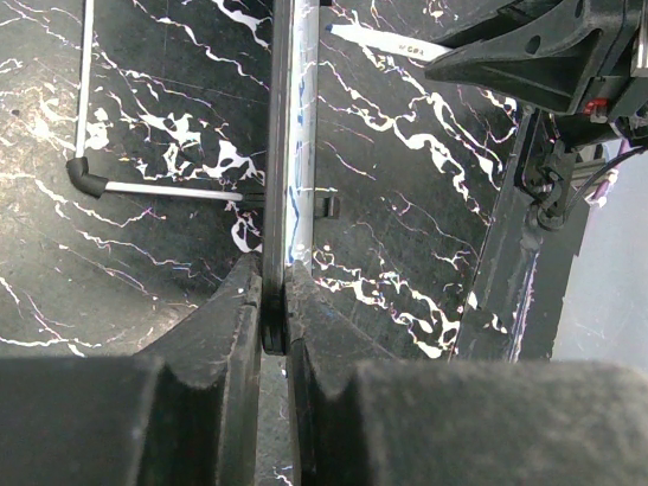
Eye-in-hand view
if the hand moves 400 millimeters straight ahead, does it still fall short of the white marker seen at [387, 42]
no
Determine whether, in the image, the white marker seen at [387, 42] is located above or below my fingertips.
above
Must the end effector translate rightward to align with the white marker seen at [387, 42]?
yes
